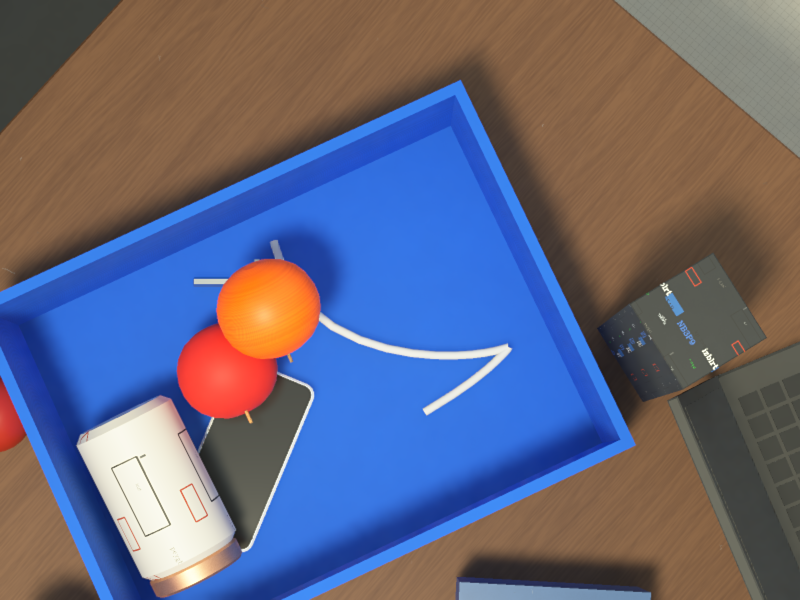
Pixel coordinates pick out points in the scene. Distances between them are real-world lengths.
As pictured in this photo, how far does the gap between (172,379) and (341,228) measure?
18.2cm

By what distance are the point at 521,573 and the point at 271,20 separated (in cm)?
49.1

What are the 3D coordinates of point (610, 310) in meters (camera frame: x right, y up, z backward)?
(0.169, -0.008, -1.423)

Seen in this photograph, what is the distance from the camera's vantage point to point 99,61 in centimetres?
144.3

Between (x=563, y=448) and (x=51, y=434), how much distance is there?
1.315 feet

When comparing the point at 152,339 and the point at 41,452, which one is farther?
the point at 152,339

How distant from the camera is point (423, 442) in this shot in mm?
1409

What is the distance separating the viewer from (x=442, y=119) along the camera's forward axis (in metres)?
1.392

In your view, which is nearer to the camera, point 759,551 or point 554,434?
point 759,551

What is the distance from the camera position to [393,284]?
142.2 cm

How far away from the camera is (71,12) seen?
154.6 cm

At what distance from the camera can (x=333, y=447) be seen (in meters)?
1.409

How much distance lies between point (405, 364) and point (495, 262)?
11.0cm

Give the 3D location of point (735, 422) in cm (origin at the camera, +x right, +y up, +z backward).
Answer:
(26.4, -9.6, -139.3)

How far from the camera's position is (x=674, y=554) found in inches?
55.26

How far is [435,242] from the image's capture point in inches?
56.12

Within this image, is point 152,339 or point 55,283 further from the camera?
point 152,339
